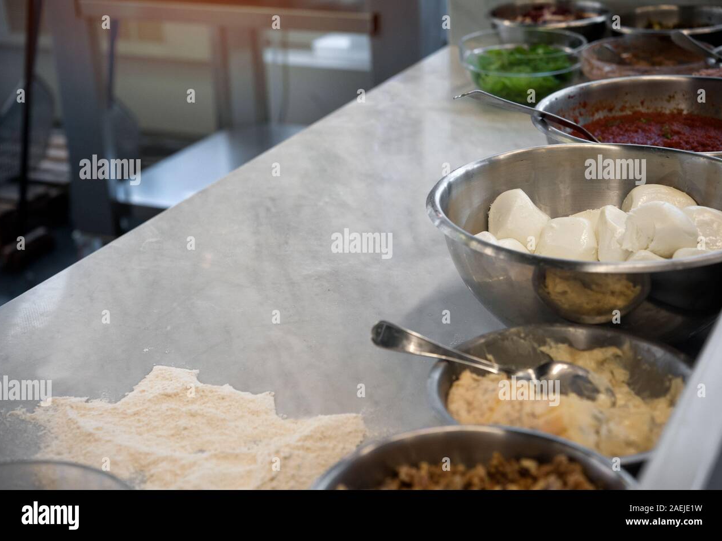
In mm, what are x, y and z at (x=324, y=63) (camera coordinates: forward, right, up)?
(3625, -170, 956)

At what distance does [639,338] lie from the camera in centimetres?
84

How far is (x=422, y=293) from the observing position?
45.9 inches

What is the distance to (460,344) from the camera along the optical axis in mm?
875

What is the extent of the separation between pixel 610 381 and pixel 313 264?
553 mm

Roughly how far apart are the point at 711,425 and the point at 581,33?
1.80 metres

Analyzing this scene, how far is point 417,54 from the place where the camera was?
275 cm

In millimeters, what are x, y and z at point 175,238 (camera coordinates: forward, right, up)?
(1351, -319, 55)

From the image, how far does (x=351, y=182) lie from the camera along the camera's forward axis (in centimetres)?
157

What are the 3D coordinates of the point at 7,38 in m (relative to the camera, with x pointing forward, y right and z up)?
(4.13, -1.86, 1.22)

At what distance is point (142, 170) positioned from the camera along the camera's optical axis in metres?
3.65

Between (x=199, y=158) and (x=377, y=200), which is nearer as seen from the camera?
(x=377, y=200)

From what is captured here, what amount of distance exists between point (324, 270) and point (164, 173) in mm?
2488

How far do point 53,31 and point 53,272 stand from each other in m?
1.05

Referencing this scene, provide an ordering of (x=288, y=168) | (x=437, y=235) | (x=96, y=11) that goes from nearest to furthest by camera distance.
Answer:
(x=437, y=235) → (x=288, y=168) → (x=96, y=11)

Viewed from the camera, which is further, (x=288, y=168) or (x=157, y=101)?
(x=157, y=101)

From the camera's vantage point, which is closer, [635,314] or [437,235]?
[635,314]

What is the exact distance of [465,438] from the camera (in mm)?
693

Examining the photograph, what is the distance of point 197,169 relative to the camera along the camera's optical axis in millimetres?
3544

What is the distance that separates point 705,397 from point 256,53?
3219 millimetres

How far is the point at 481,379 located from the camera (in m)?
0.83

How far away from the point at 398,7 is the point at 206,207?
59.7 inches

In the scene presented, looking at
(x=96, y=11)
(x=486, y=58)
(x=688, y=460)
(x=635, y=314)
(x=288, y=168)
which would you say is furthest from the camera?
(x=96, y=11)
